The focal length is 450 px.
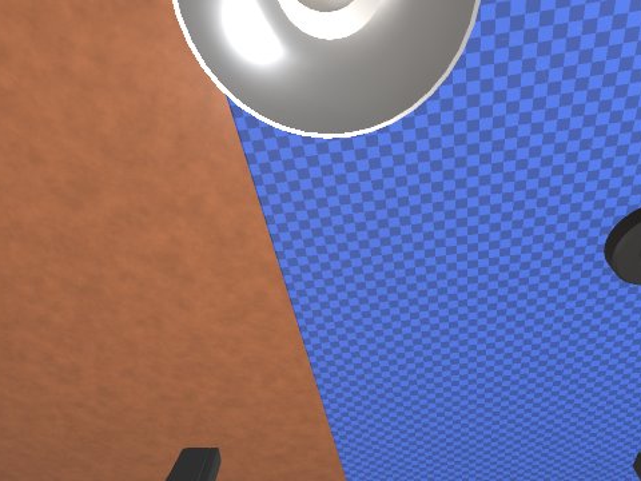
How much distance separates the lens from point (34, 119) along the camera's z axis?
3.824 feet

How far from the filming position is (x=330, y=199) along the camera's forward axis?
1.393 ft

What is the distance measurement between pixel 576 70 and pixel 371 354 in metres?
0.366

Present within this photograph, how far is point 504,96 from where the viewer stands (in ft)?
1.183

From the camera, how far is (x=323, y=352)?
547 millimetres

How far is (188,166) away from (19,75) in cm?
41.6

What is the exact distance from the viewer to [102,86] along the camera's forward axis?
110.8 centimetres

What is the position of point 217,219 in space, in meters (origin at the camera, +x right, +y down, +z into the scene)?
(-0.291, -0.059, 1.312)

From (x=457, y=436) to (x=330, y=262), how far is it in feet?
1.189

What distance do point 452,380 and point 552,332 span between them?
5.37 inches

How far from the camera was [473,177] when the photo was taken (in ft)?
1.324

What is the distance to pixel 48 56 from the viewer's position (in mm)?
1075

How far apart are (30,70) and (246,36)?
101.4 cm

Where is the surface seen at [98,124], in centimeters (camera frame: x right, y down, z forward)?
(-54.7, -28.6, 116.5)

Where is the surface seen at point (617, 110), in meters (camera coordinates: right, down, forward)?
(0.246, -0.108, 0.362)

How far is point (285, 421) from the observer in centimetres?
187.2

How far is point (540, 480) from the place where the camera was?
2.314ft
